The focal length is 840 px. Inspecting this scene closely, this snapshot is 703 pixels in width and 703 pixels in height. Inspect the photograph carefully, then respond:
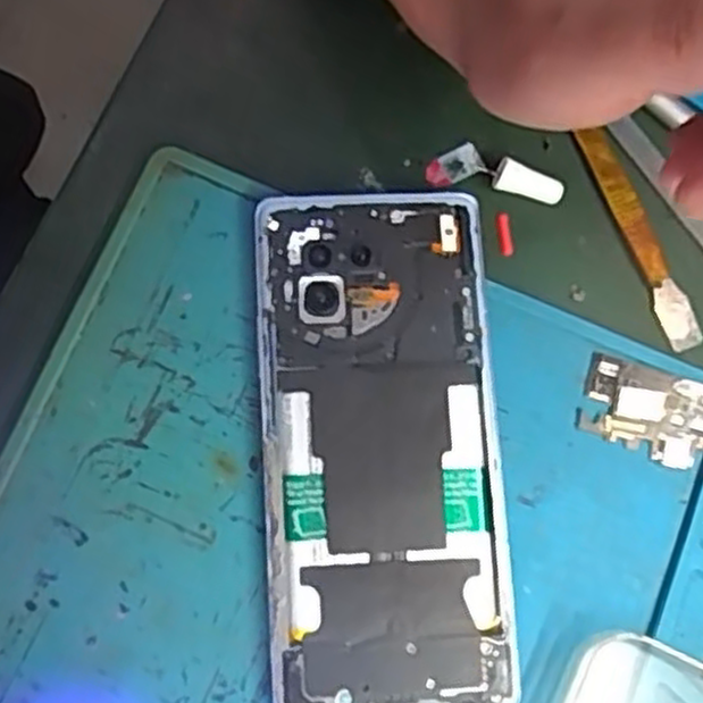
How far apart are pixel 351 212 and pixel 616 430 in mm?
112

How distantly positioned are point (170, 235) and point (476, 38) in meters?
0.12

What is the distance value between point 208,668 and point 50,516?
0.07 meters

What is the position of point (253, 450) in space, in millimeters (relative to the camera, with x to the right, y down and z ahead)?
(-31, 32, 266)

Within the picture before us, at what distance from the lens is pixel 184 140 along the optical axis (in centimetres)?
28.4

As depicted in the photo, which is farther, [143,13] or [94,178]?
[143,13]

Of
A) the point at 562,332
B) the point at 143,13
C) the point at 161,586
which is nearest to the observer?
the point at 161,586

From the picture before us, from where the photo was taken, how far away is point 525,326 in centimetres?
28.2

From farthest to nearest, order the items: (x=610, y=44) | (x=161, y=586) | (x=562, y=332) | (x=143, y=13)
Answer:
(x=143, y=13)
(x=562, y=332)
(x=161, y=586)
(x=610, y=44)

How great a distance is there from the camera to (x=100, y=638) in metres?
0.25

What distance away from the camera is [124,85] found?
289mm

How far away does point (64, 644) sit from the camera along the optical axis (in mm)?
250

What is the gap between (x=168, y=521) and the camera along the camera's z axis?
260mm

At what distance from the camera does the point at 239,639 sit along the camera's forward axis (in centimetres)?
25.5

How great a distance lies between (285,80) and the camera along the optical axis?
0.29 meters

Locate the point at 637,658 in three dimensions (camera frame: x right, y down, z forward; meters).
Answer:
(0.087, 0.094, 0.259)

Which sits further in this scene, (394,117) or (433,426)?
(394,117)

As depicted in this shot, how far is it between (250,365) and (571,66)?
5.61 inches

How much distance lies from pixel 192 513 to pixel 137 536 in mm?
18

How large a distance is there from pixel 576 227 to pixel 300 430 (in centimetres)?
12.0

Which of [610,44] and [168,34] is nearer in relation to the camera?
[610,44]

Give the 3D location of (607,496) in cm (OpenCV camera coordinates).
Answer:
(8.2, 4.7, 27.2)

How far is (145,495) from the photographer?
26.1cm
